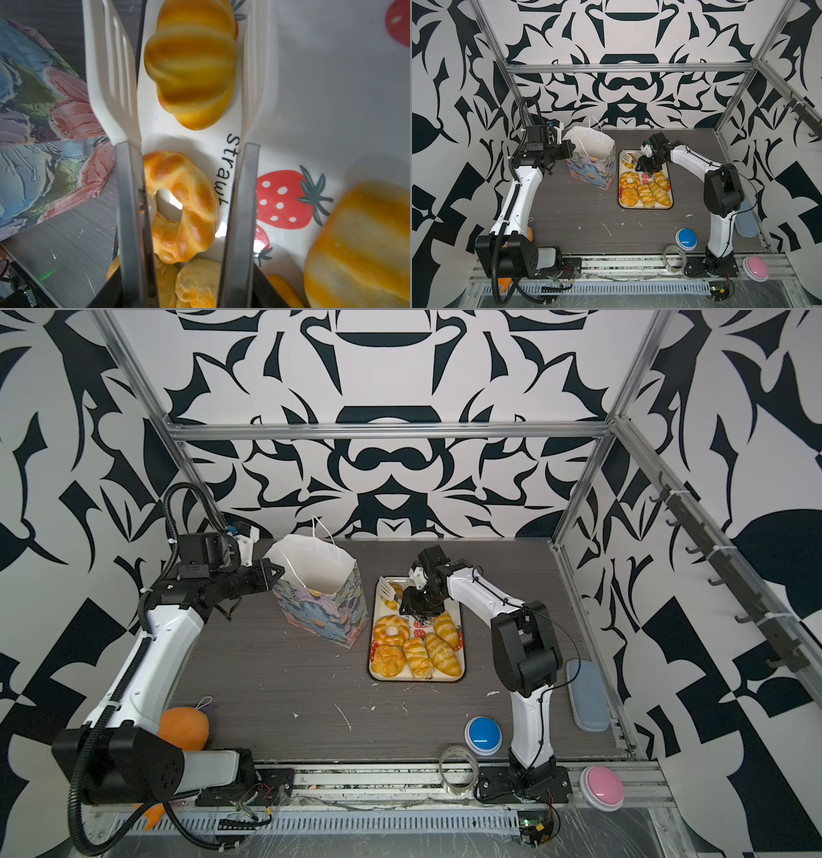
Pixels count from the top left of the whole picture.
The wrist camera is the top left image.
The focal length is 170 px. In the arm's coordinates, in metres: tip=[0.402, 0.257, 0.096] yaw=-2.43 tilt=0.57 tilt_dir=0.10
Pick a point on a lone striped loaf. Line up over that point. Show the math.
Lone striped loaf: at (190, 63)
Going straight down, the gripper lands at: (217, 210)
Offset right in the picture ≈ -0.014 m
Offset up in the picture ≈ 0.103 m
Picture right, in the arm's axes = (cos(yaw), sin(yaw)) = (cos(-2.43), sin(-2.43)) = (-0.757, -0.653)
Picture up, in the arm's axes = (-sin(yaw), cos(yaw)) = (0.653, -0.757)
Move = offset right * picture right + offset up * picture up = -0.014 * (-0.757, -0.653) + 0.103 * (0.653, -0.757) = (0.078, -0.069) m
New position = tip + move = (0.402, 0.257) + (0.078, -0.069) = (0.480, 0.188) m
Length of the move = sqrt(0.078^2 + (-0.069)^2) = 0.104 m
Already lined up (within 0.02 m)? 0.104 >= 0.02, so no
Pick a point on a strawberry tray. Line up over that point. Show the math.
Strawberry tray: at (326, 93)
Going straight down, the gripper lands at: (217, 210)
Offset right in the picture ≈ 0.067 m
Offset up in the picture ≈ 0.085 m
Picture right, in the arm's axes = (cos(yaw), sin(yaw)) = (cos(-2.43), sin(-2.43)) = (-0.757, -0.653)
Picture up, in the arm's axes = (-sin(yaw), cos(yaw)) = (0.653, -0.757)
Move = offset right * picture right + offset up * picture up = 0.067 * (-0.757, -0.653) + 0.085 * (0.653, -0.757) = (0.005, -0.108) m
New position = tip + move = (0.402, 0.257) + (0.005, -0.108) = (0.407, 0.149) m
Length of the move = sqrt(0.005^2 + (-0.108)^2) = 0.108 m
Already lined up (within 0.02 m)? 0.108 >= 0.02, so no
